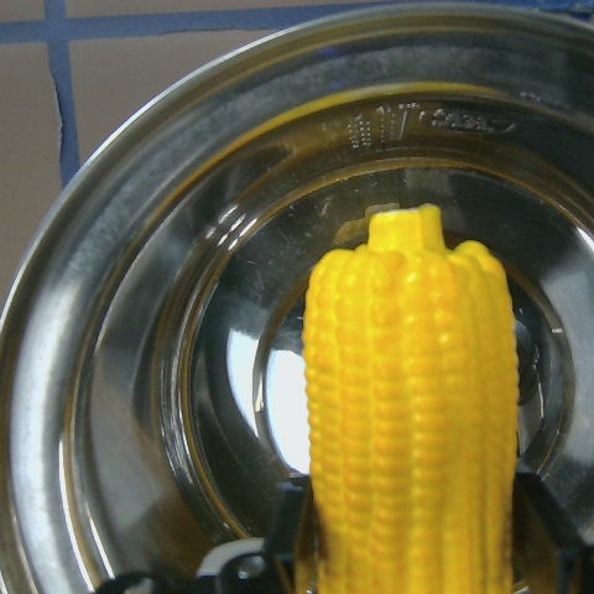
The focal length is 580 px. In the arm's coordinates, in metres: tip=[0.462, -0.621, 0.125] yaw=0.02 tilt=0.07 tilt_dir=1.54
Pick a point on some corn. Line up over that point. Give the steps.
Corn: at (408, 333)
Going straight down, the gripper lands at: (411, 505)
Error right in the picture: about -0.001 m
Error up in the picture: about 0.051 m
Picture right, in the arm's axes = (cos(yaw), sin(yaw)) = (cos(0.02), sin(0.02)) = (1.000, 0.020)
Picture up, in the arm's axes = (-sin(yaw), cos(yaw)) = (-0.020, 1.000)
Move = error right * picture right + error up * picture up = -0.001 * (1.000, 0.020) + 0.051 * (-0.020, 1.000) = (-0.002, 0.051) m
Goal = tip + move = (0.462, -0.621) + (-0.002, 0.051) = (0.460, -0.570) m
Distance to move = sqrt((-0.002)^2 + 0.051^2) = 0.051 m
Lined up already (within 0.02 m)? 0.051 >= 0.02, so no
